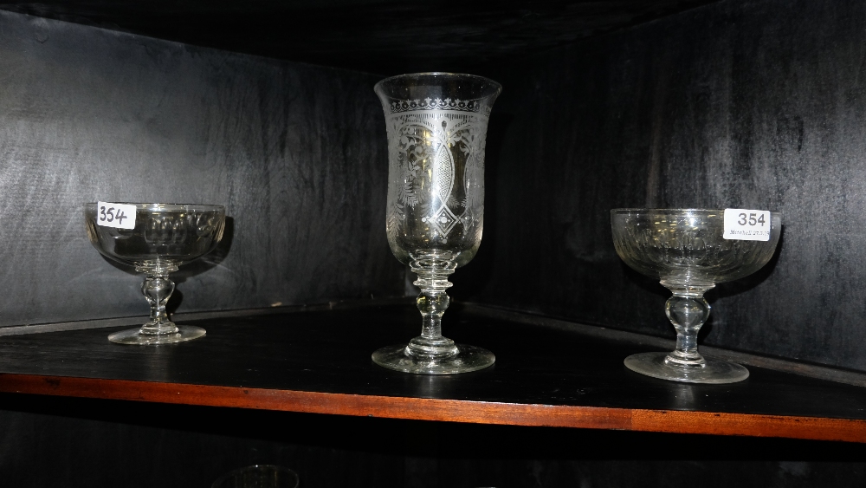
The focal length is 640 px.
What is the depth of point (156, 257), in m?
0.849
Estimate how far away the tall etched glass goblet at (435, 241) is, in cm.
72.3
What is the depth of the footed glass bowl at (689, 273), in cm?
70.7
